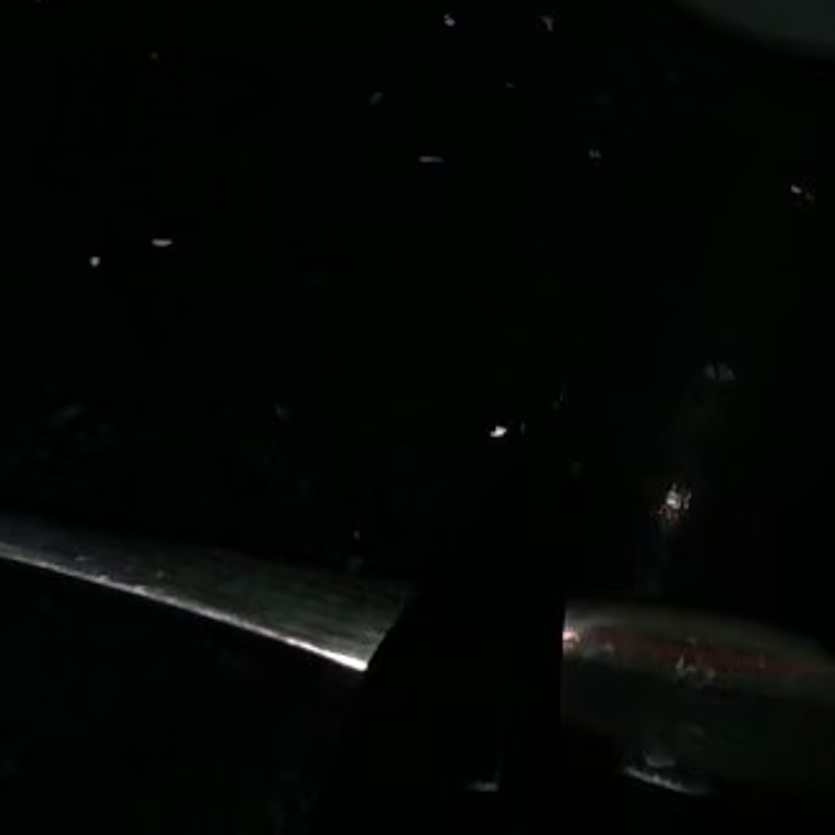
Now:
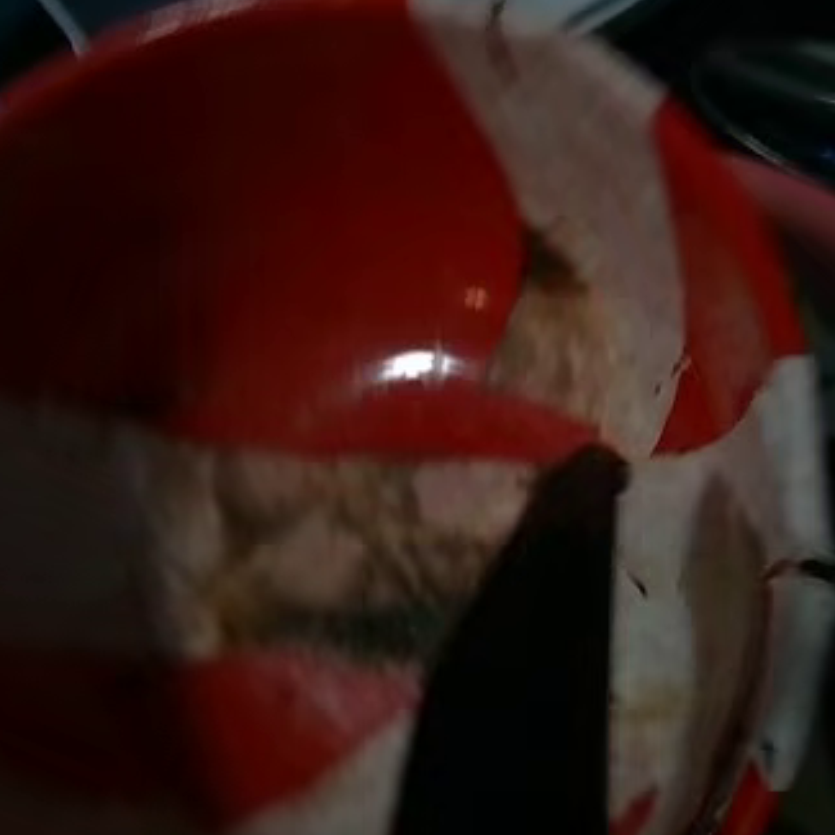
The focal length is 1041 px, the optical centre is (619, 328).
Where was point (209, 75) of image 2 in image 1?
out of view
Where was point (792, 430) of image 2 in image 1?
moved
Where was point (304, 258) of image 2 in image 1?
out of view
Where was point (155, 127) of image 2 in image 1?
out of view
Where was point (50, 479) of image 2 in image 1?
out of view
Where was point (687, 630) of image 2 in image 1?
out of view
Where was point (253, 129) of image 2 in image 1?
out of view
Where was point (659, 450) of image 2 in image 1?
out of view
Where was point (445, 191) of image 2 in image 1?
out of view
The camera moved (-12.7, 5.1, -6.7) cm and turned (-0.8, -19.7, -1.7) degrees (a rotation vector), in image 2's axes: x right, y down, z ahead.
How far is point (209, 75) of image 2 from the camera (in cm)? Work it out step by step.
Match in image 1: out of view, so can't triangulate
Depth by eye: about 12.9 cm
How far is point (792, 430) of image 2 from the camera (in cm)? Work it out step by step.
Match in image 1: it moved, so can't triangulate
Depth by eye: about 8.8 cm
